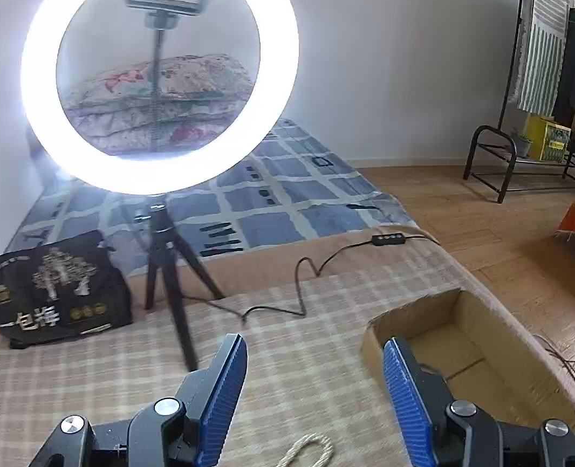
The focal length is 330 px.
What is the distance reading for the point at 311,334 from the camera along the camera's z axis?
432 millimetres

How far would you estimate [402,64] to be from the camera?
5.184 ft

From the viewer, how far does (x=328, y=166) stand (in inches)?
40.04

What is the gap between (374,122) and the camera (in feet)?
5.71

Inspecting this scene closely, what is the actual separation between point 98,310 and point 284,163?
753 mm

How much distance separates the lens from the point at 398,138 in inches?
72.24

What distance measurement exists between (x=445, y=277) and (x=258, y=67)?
453 millimetres

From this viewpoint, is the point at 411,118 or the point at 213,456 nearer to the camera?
the point at 213,456

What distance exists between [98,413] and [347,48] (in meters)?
1.71

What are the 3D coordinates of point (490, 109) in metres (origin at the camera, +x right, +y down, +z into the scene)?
(1.377, -0.895, 1.879)

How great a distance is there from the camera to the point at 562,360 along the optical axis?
2.300ft

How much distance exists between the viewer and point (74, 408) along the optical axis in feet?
1.00

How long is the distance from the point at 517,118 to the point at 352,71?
117.8 centimetres

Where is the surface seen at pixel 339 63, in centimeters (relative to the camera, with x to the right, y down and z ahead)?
(24.3, -86.0, 150.6)

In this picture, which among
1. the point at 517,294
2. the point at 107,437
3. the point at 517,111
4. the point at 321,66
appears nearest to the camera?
the point at 107,437

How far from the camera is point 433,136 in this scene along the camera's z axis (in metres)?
1.89

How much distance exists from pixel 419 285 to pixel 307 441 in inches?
12.73

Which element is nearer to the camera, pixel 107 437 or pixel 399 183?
pixel 107 437

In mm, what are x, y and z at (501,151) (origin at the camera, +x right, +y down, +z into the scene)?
(1255, -516, 1638)

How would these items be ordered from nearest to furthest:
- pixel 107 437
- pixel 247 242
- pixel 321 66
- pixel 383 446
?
pixel 107 437
pixel 383 446
pixel 247 242
pixel 321 66

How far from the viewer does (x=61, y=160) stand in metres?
0.26

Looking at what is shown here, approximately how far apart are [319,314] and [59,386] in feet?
1.26

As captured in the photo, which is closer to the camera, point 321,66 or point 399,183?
point 321,66
